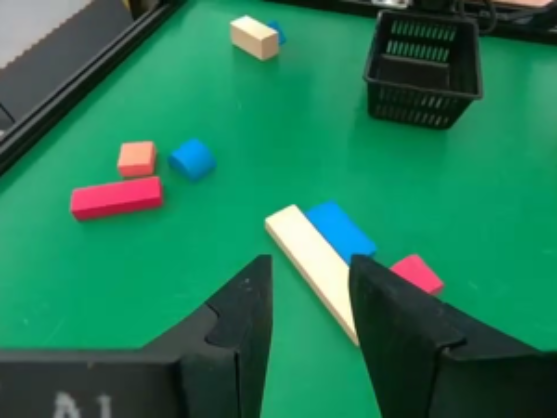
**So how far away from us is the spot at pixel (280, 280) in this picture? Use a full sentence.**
The distance from the camera to the spot at pixel (280, 280) comes out to 29.0cm.

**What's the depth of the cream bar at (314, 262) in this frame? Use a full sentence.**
The estimated depth of the cream bar at (314, 262) from the camera is 28.1cm.

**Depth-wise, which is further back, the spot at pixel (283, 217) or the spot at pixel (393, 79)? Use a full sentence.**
Measured from the camera, the farther of the spot at pixel (283, 217) and the spot at pixel (393, 79) is the spot at pixel (393, 79).

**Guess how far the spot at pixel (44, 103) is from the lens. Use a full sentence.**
Along the camera's viewing axis, the spot at pixel (44, 103) is 40.2cm out.

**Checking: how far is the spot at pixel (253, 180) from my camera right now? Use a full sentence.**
In this image, the depth of the spot at pixel (253, 180) is roughly 35.3cm.

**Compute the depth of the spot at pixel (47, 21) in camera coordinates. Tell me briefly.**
The spot at pixel (47, 21) sits 244.3cm from the camera.

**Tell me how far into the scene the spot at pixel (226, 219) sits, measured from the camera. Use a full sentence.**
The estimated depth of the spot at pixel (226, 219) from the camera is 32.6cm.

